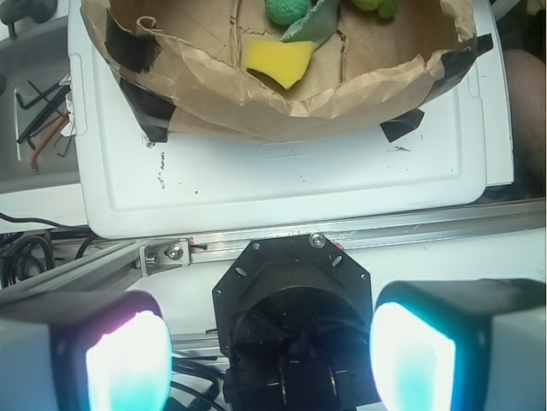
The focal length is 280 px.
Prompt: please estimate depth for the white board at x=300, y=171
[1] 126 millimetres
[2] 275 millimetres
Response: [2] 275 millimetres

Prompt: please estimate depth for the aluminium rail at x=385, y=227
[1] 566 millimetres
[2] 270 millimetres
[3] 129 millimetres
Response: [2] 270 millimetres

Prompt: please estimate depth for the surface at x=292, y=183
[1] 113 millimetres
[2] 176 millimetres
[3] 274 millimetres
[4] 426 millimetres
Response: [3] 274 millimetres

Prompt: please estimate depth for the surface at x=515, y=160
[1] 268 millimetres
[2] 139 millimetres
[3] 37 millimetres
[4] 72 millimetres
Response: [1] 268 millimetres

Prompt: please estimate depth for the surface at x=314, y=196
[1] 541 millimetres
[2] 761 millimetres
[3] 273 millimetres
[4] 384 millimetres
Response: [3] 273 millimetres

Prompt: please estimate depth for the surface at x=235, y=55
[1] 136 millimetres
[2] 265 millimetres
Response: [2] 265 millimetres

